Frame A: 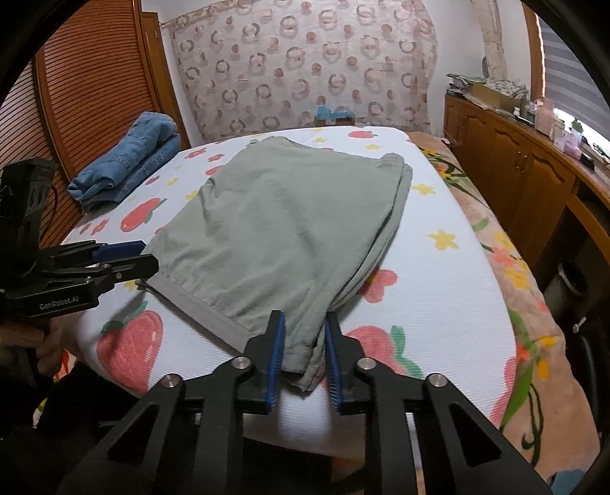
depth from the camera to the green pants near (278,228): 19.7 cm
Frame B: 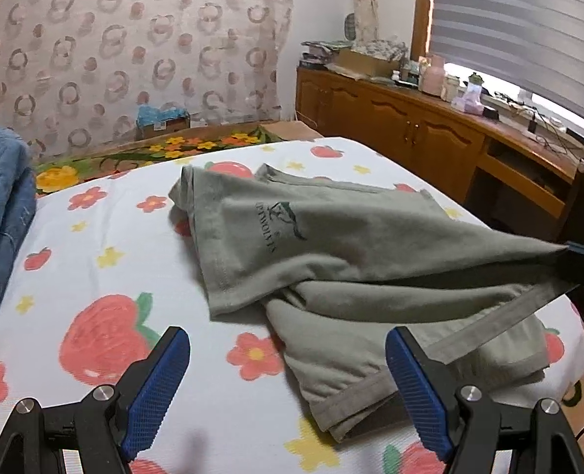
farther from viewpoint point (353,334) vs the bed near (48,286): the bed near (48,286)
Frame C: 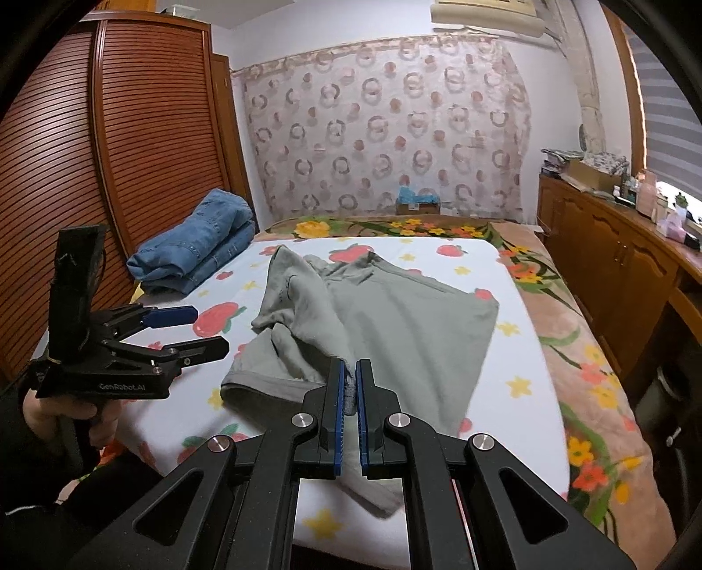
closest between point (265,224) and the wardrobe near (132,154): the wardrobe near (132,154)
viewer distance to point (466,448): 6.7 cm
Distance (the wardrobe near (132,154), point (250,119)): 157.9 cm
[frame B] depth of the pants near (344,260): 20.2 cm
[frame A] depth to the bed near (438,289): 14.6 cm
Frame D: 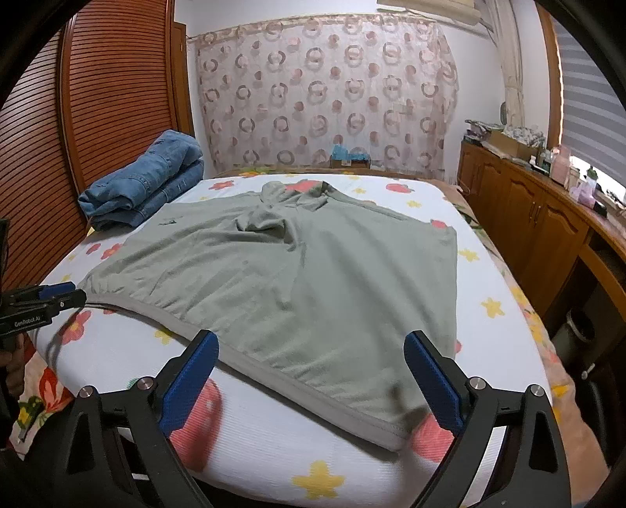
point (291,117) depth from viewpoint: 181.4 cm
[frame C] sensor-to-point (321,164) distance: 204.4 cm
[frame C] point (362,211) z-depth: 220.1 cm
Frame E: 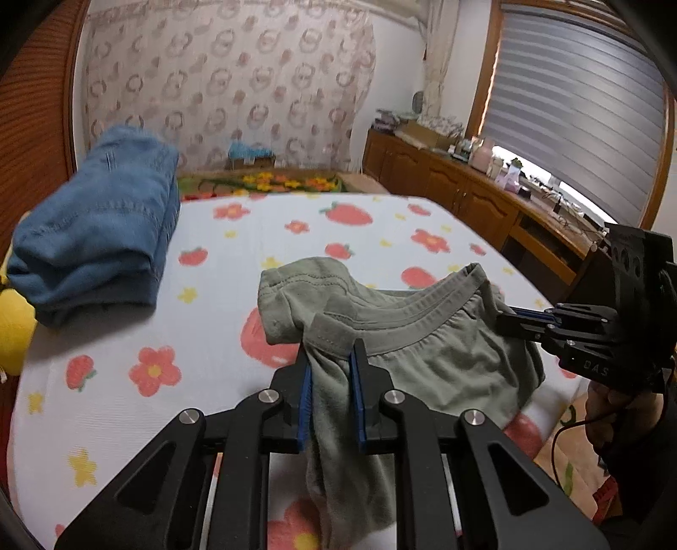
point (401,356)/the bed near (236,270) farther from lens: the bed near (236,270)
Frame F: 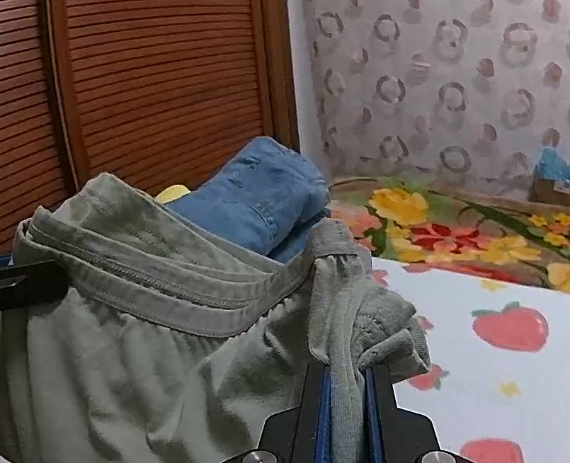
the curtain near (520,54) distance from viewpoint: 168.9 cm
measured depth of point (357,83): 218.9 cm
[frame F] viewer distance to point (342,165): 243.2 cm
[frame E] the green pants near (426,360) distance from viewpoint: 12.1 cm
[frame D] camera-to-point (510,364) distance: 11.0 cm
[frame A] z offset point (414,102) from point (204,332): 138.7 cm
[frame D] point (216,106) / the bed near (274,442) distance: 246.0 cm
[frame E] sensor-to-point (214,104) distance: 137.0 cm
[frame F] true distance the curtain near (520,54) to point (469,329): 175.8 cm
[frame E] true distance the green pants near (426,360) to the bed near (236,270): 20.0 cm
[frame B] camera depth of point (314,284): 19.4 cm
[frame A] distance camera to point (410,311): 13.9 cm
